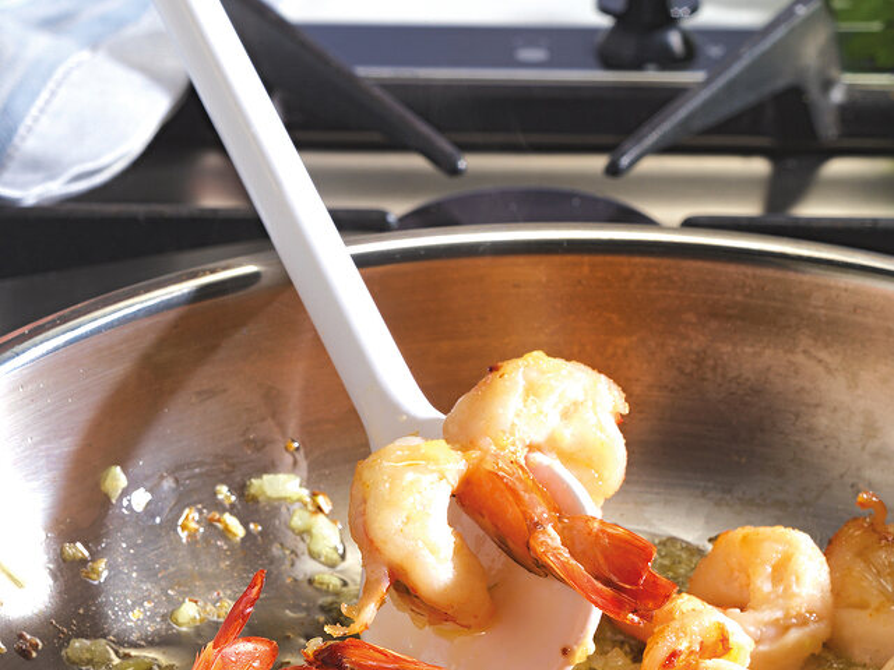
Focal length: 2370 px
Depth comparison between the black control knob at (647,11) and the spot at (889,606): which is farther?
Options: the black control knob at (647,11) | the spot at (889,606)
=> the black control knob at (647,11)
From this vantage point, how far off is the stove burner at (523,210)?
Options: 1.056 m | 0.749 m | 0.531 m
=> 0.749 m
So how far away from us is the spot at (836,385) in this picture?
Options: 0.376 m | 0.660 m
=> 0.660 m
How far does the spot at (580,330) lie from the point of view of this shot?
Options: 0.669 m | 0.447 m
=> 0.669 m
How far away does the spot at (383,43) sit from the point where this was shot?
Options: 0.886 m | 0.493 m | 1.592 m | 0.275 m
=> 0.886 m
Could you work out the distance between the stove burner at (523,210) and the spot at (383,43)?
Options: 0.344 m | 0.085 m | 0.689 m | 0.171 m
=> 0.171 m
